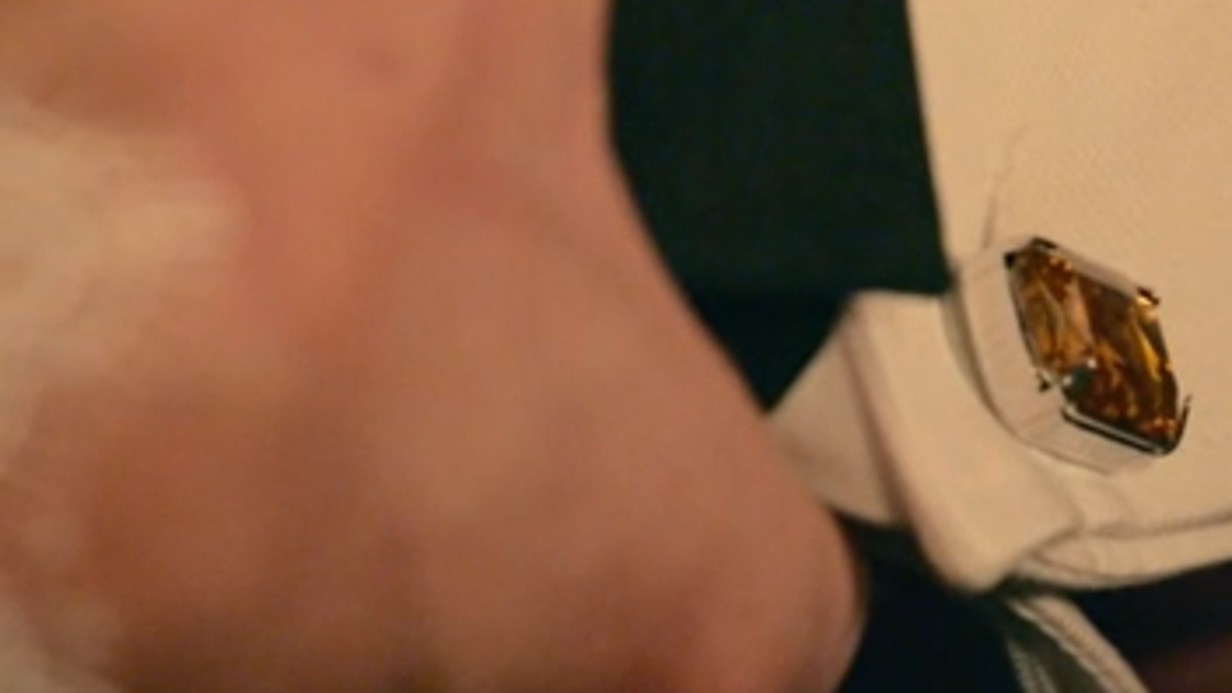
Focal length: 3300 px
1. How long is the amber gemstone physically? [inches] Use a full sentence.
The span of the amber gemstone along its longest direction is 0.7 inches.
